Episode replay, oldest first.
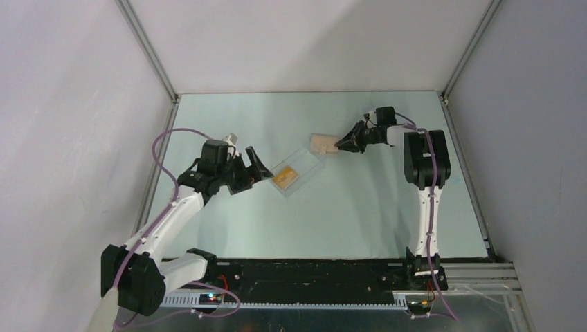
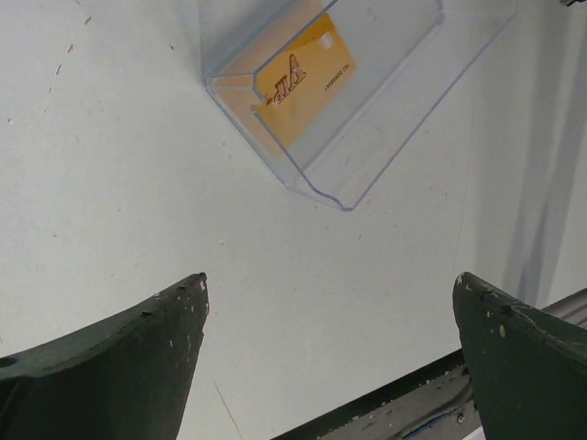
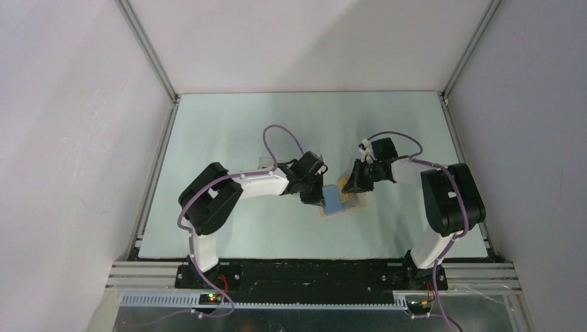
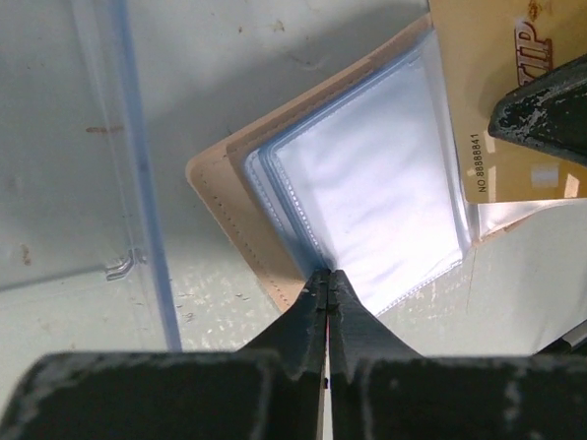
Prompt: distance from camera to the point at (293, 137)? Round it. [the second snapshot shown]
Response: 0.28 meters

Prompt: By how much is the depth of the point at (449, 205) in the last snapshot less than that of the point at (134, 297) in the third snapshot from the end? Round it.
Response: 0.10 meters

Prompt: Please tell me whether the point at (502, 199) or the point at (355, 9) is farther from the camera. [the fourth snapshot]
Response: the point at (502, 199)

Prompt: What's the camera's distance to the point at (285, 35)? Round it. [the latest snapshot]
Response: 0.11 meters

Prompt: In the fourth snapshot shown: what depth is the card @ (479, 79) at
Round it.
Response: 0.13 meters

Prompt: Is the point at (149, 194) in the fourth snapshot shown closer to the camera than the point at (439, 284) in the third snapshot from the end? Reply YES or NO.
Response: YES

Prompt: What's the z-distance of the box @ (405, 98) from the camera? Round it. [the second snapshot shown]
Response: 0.33 meters

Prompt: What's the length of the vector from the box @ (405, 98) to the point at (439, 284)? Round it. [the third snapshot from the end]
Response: 0.19 meters

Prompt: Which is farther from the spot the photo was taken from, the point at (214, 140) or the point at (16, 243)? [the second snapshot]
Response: the point at (214, 140)

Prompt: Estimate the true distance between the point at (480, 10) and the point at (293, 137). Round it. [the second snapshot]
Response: 0.22 meters

